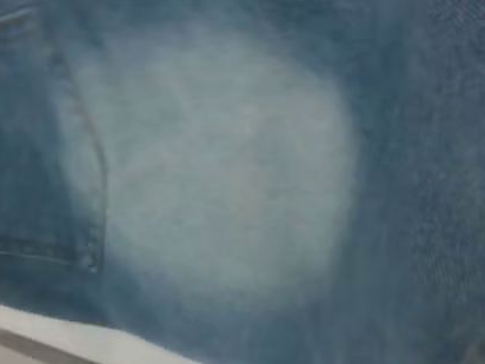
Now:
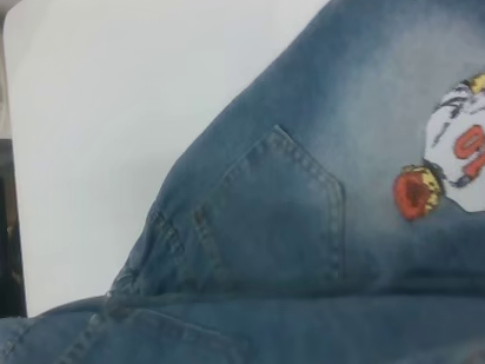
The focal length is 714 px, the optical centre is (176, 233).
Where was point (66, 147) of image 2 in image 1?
out of view
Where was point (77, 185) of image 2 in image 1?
out of view
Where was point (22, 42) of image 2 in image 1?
out of view
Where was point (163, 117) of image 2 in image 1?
out of view
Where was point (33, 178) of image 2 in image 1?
out of view
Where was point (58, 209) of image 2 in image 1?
out of view
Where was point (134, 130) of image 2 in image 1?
out of view
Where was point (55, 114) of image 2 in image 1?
out of view
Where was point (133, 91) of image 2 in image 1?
out of view
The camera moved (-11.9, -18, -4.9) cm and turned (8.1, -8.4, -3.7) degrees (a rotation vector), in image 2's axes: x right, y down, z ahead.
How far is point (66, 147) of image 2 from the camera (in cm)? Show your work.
Match in image 1: out of view, so can't triangulate
Depth by eye ≈ 78.0 cm
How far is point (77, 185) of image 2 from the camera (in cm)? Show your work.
Match in image 1: out of view, so can't triangulate
Depth by eye ≈ 76.5 cm
